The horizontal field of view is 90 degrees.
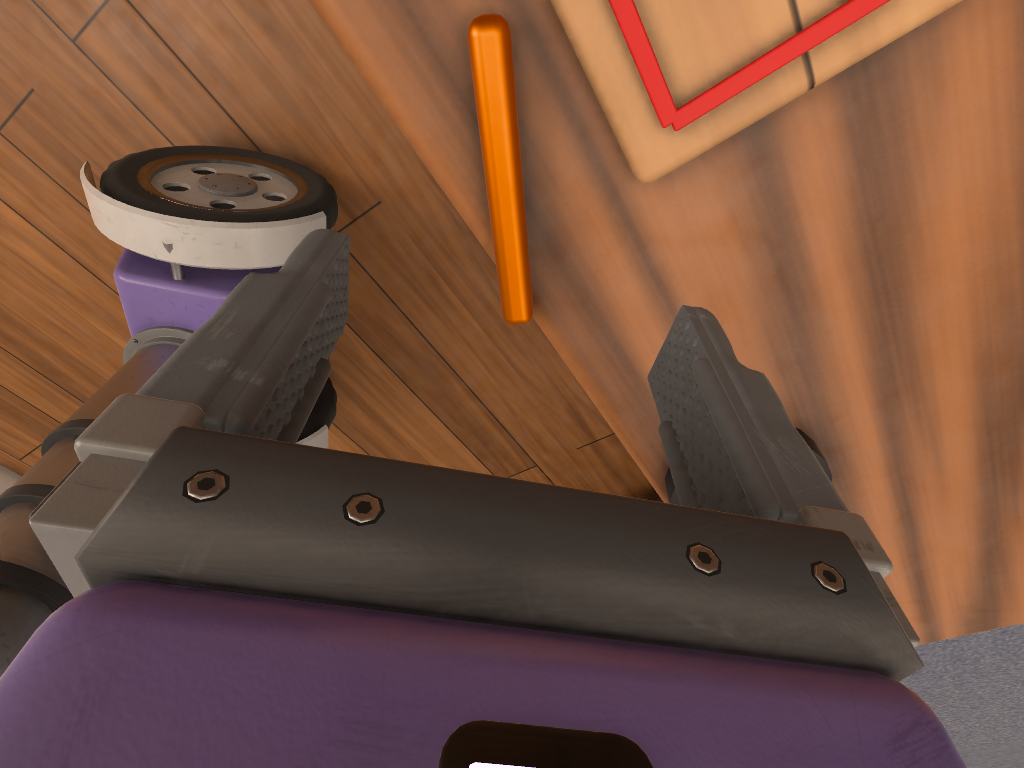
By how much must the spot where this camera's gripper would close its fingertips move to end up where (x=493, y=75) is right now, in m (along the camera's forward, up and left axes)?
(0.038, 0.093, 0.007)

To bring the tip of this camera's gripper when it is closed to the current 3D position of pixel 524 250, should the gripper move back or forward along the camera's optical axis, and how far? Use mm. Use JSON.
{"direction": "forward", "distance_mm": 83}

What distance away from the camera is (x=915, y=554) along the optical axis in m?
0.40

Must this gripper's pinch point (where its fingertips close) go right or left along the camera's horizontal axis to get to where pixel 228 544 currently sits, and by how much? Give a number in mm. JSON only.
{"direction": "left", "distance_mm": 30}

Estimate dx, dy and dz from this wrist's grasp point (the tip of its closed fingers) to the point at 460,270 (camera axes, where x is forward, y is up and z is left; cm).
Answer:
(95.3, 22.4, 11.1)

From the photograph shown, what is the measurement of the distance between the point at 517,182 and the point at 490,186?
0.038 feet

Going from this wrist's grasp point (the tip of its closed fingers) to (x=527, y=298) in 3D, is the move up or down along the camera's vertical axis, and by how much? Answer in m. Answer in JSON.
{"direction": "up", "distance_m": 0.020}

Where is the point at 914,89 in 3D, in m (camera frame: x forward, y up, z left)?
(0.204, 0.117, -0.160)

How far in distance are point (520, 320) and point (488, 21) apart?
4.83 inches

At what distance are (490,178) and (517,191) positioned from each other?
0.01m

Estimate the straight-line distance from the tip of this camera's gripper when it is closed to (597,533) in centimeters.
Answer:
9.6

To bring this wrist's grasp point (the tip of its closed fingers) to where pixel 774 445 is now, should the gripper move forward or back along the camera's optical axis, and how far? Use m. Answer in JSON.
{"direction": "back", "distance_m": 0.048}

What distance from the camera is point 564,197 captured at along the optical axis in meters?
0.23

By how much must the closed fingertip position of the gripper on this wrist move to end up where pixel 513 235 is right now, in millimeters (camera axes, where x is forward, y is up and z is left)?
(76, 45, -1)

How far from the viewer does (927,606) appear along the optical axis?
0.44 m

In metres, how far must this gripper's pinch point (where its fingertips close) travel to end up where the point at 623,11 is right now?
0.12

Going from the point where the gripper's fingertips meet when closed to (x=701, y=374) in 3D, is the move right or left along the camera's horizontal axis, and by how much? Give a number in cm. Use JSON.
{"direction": "right", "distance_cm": 4.6}

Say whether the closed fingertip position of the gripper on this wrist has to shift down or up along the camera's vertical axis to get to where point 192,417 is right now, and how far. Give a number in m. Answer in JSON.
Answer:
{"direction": "down", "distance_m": 0.026}

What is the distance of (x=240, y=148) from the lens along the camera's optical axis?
93.8 centimetres

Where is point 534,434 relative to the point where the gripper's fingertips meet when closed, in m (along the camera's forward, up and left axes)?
(1.252, -0.160, -0.062)
